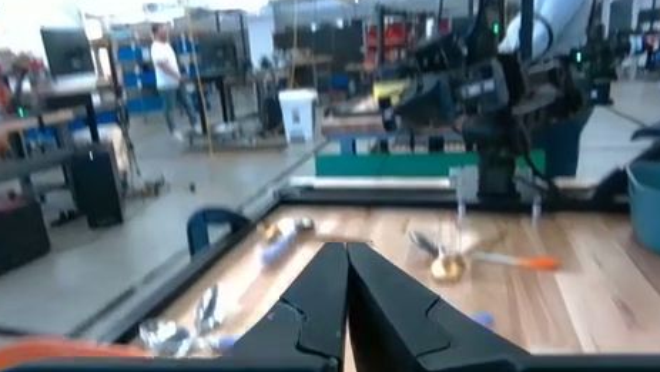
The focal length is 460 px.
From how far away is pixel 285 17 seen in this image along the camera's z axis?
5.335m

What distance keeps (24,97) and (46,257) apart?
1488 millimetres

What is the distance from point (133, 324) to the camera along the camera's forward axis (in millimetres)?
455

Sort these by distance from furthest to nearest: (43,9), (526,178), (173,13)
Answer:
(173,13) > (43,9) > (526,178)

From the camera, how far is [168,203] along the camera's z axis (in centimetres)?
390.6

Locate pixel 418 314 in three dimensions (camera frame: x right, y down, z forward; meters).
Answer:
(0.013, 0.019, 0.070)

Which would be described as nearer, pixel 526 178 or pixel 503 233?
pixel 503 233

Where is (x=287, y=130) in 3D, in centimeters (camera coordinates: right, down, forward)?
(-53.8, -68.9, 571.3)

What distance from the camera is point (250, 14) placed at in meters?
5.358

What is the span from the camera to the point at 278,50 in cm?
547.5

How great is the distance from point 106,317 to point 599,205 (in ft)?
7.122

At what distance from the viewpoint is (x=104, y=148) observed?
3.400 meters

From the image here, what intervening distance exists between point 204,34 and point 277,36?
87.2cm

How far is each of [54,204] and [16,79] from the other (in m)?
1.067

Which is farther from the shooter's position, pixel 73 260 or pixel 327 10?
pixel 327 10

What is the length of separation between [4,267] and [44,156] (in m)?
1.159

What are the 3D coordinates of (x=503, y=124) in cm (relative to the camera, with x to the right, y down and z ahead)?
(25.4, -9.0, 68.9)

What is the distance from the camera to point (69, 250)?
9.956 feet

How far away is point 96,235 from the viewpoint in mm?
3268

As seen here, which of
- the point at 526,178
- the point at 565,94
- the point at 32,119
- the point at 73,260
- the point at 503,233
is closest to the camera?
the point at 503,233

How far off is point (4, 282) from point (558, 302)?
3066 mm

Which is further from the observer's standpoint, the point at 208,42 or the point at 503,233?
the point at 208,42

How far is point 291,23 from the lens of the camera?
535.7cm
